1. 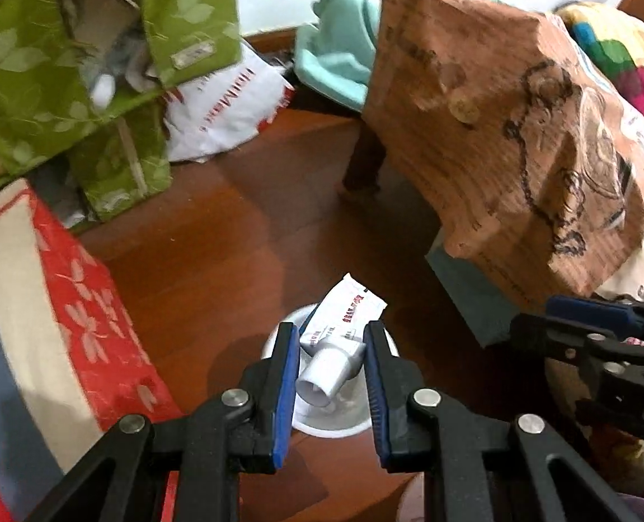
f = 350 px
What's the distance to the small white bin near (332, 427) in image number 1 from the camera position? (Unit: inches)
17.0 inches
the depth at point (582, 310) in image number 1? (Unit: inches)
5.5 inches
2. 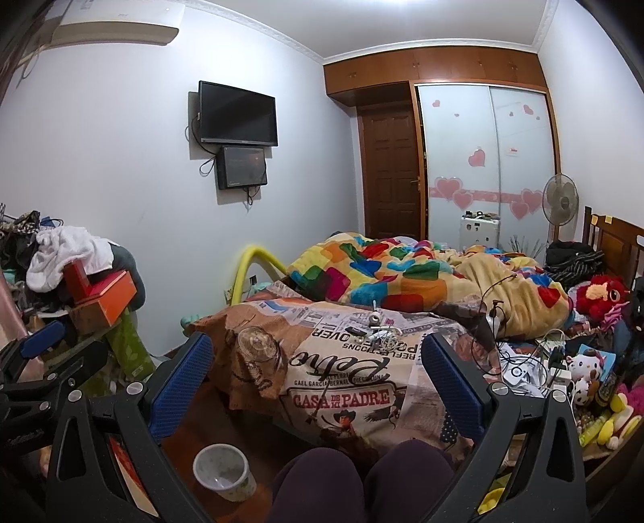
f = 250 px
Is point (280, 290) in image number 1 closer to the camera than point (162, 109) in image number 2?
yes
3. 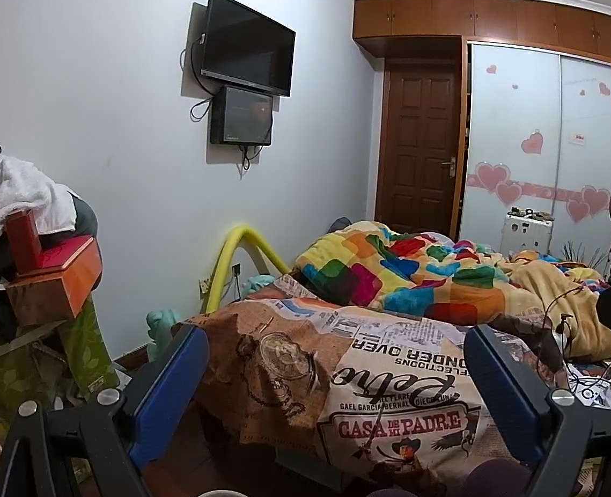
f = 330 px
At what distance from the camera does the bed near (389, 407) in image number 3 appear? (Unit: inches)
24.2 inches
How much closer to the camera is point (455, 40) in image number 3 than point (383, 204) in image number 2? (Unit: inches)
39.1 inches
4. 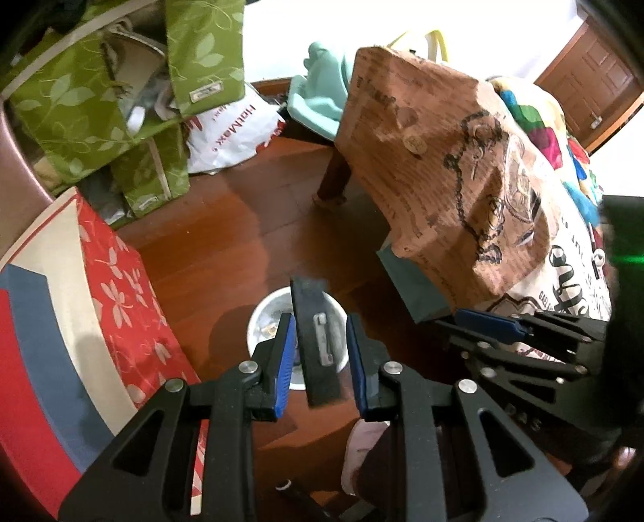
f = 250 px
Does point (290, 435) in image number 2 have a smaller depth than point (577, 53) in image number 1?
no
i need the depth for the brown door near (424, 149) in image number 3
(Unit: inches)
119.4 inches
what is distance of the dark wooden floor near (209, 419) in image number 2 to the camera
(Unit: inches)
35.6 inches
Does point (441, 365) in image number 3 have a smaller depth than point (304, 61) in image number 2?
yes
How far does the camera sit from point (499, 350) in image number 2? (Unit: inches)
24.5 inches
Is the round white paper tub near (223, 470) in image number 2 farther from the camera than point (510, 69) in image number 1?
yes
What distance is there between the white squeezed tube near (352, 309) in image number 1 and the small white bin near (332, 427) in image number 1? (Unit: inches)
14.3 inches
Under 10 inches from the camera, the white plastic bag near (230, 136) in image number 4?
no
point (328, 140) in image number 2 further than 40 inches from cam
yes
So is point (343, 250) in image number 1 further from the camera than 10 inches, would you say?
yes
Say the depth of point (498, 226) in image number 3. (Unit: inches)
90.0 inches
